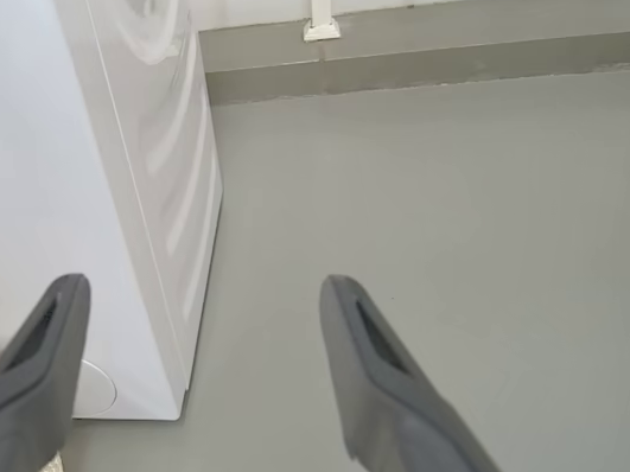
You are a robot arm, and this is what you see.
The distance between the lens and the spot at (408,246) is 79.3 centimetres.
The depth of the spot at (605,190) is 86.2 centimetres.
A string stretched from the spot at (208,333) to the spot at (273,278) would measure 11.9 centimetres.
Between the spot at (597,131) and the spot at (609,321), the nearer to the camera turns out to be the spot at (609,321).
